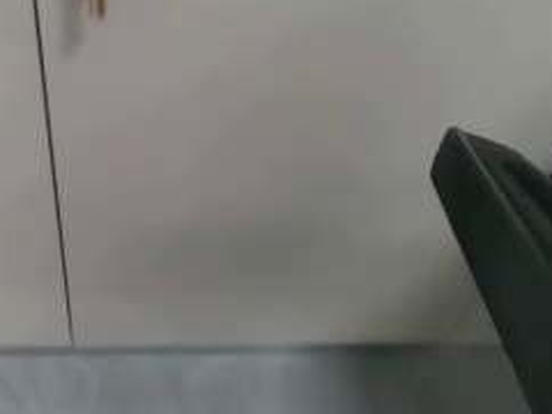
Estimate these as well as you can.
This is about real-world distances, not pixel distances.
Point column 401, row 286 and point column 362, row 212: distance? 12.5 centimeters
Estimate the camera's range to point column 134, row 300. 68.8 centimeters
Quick one: point column 472, row 362 or point column 277, row 10, which is farther out from the camera? Point column 472, row 362
Point column 325, row 70 — depth? 51.3 centimeters
